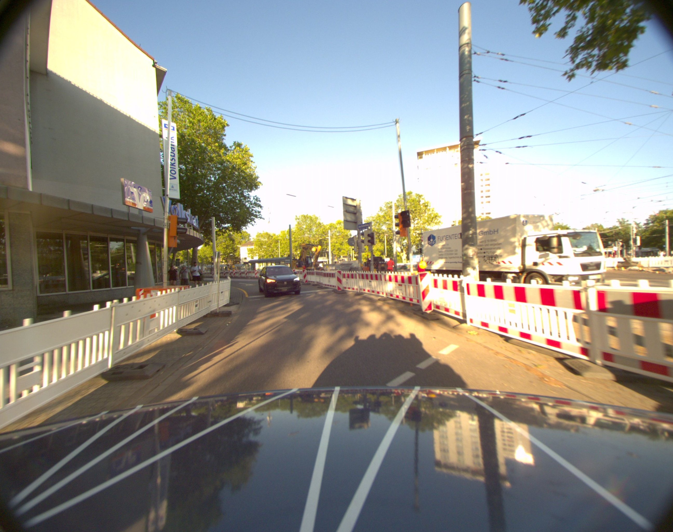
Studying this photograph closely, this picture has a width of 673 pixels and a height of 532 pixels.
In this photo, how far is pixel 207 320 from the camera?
750 cm

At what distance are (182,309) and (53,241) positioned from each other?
8.33 meters

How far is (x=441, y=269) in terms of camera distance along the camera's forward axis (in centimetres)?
1453

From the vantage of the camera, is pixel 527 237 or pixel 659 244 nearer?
pixel 527 237

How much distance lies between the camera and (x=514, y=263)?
10.4m

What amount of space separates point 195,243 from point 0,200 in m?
10.1

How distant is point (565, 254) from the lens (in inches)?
349

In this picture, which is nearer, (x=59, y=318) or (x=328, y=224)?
(x=59, y=318)

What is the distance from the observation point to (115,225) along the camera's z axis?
8007mm

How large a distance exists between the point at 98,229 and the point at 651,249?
320 feet

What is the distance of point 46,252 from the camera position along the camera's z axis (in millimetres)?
9189

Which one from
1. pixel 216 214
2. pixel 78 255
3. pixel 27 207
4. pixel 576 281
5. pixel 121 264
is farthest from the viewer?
pixel 216 214

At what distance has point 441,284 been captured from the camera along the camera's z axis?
51.8ft

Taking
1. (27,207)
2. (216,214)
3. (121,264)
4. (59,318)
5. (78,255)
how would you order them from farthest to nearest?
(216,214) → (121,264) → (78,255) → (59,318) → (27,207)

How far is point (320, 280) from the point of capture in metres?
15.9

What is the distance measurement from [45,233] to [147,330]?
9062mm

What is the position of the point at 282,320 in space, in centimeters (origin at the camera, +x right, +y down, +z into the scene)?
(-175, 163, 745)

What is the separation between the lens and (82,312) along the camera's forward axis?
8690 millimetres

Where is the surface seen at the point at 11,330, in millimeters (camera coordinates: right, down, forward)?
(-8546, 1620, 6194)

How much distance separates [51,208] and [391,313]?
9.66m

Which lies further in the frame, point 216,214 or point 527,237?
point 216,214

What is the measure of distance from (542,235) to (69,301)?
20.3 m

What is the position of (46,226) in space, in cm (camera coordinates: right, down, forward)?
(-952, -139, 772)
